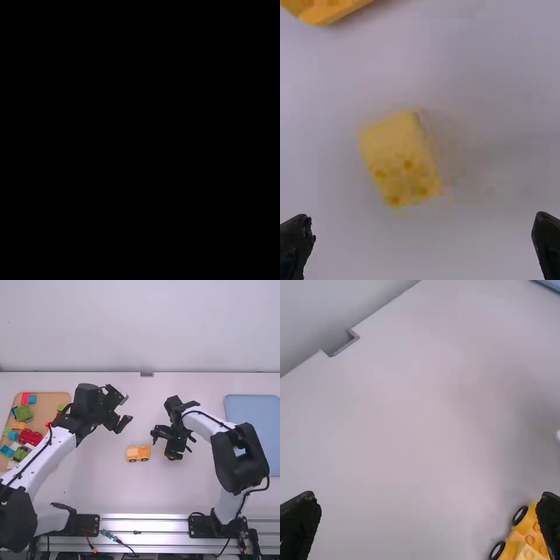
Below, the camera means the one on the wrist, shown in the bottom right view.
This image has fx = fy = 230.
How far left/right must the TCP travel to sit in line with the car at <524, 537>?
A: 105 millimetres left
B: 105 millimetres right
Answer: B: 105 millimetres right
How far to go forward till I'm level with the car at <524, 537>?
A: 204 millimetres
B: 94 millimetres
C: 446 millimetres
Answer: B: 94 millimetres
What's the image-vertical offset of the car at <524, 537> from the gripper's line in the wrist camera?
A: 145 millimetres down
B: 145 millimetres up
Answer: A: 145 millimetres down
